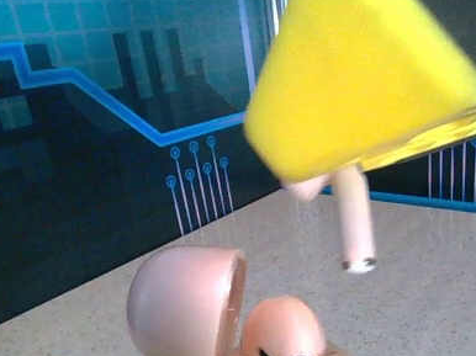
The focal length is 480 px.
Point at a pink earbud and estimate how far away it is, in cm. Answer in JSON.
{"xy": [281, 333], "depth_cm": 6.5}
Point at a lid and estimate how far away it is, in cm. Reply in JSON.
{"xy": [188, 288], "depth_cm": 6.5}
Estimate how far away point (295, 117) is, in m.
0.08
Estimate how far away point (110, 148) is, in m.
0.63
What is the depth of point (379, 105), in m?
0.07
